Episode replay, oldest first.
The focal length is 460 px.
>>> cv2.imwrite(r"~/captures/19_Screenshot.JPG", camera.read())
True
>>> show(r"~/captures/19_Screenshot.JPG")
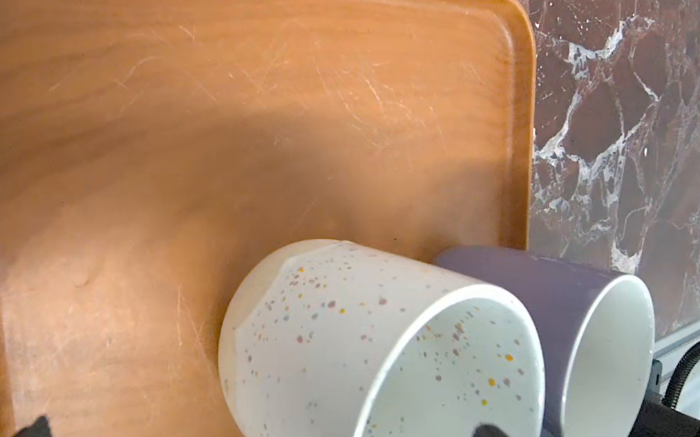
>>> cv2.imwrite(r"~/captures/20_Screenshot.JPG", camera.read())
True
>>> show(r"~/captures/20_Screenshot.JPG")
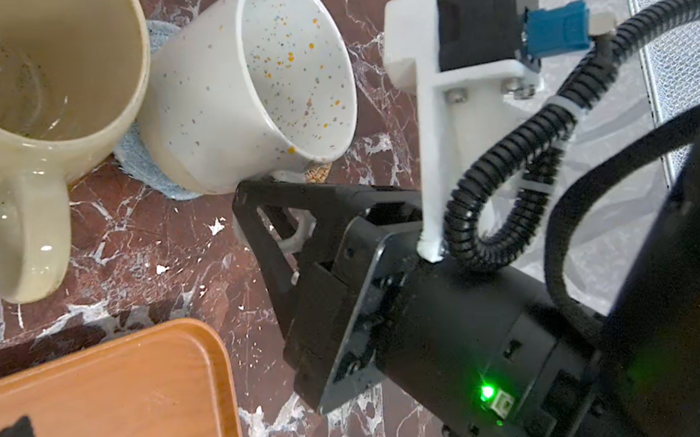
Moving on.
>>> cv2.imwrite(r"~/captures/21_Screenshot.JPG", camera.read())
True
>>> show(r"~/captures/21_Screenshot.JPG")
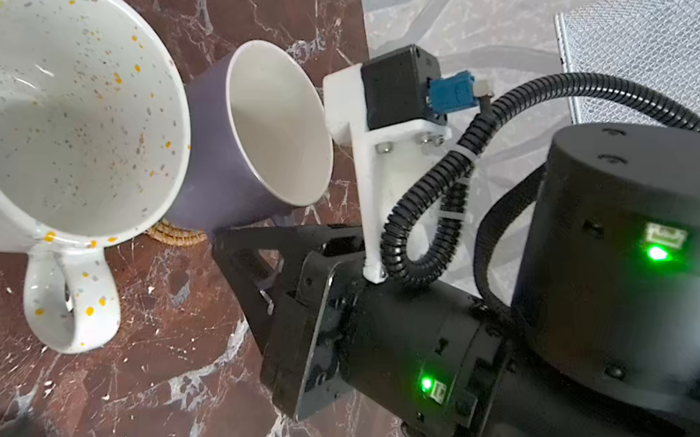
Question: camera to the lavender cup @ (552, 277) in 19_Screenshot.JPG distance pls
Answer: 24.2 centimeters

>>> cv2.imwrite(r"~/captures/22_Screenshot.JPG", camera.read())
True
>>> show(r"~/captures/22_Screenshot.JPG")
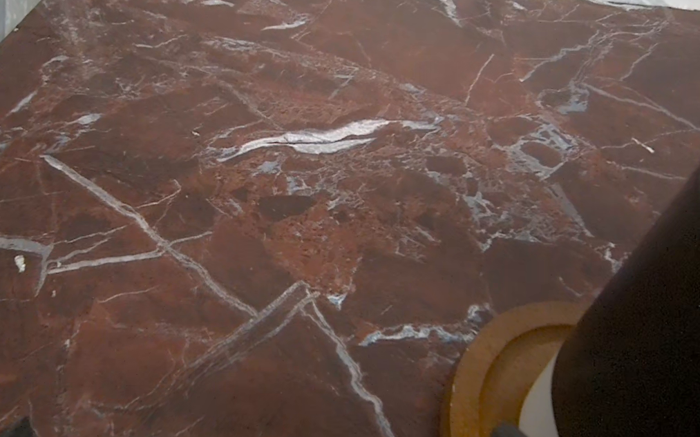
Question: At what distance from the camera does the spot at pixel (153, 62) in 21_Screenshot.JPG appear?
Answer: 17.9 centimeters

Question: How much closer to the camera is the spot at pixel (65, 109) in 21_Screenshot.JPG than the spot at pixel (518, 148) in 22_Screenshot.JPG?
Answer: 5.9 centimeters

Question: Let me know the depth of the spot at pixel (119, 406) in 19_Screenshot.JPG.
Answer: 17.3 centimeters

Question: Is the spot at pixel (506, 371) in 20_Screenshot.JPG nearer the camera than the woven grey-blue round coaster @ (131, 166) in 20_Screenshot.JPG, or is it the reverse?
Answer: The spot at pixel (506, 371) in 20_Screenshot.JPG

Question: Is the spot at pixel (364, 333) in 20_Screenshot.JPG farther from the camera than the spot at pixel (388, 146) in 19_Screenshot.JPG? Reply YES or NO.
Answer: NO

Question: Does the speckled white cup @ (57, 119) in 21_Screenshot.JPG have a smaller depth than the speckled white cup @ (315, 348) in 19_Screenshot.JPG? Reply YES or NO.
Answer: NO

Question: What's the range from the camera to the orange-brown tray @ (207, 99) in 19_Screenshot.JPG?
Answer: 18.0 centimeters

